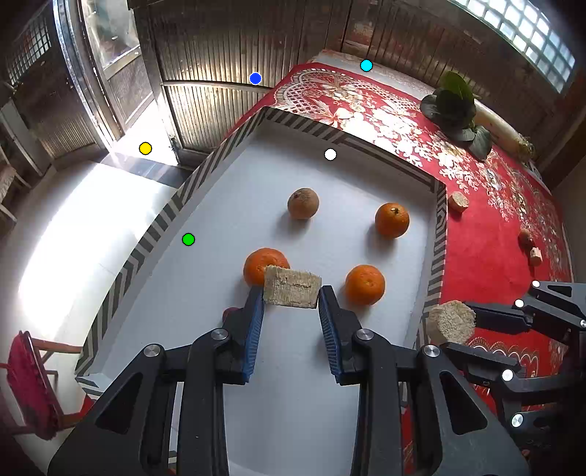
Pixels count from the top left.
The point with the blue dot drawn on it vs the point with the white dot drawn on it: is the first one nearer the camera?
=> No.
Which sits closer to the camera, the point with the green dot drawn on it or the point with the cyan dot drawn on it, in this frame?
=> The point with the green dot drawn on it.
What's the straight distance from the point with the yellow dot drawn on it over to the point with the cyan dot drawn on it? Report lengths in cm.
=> 153.1 centimetres.
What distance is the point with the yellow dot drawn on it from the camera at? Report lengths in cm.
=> 128.9 centimetres.
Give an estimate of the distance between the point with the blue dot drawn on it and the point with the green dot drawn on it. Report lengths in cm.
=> 74.0 centimetres.
